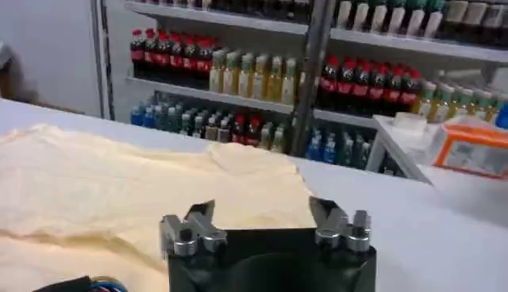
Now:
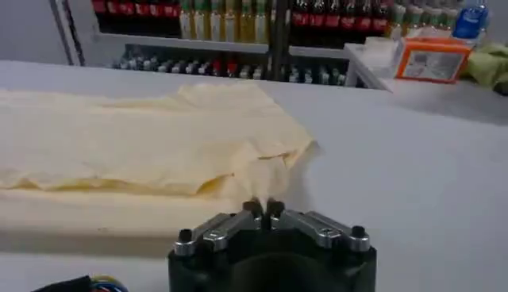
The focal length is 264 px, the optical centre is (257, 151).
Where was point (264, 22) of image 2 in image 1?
[292, 85]
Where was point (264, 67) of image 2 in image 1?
[287, 127]
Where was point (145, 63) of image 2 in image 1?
[170, 109]
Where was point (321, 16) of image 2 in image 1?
[349, 84]
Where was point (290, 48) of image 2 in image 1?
[315, 110]
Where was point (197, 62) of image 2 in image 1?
[220, 113]
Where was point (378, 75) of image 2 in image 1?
[415, 161]
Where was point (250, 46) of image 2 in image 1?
[275, 105]
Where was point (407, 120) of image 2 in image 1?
[460, 230]
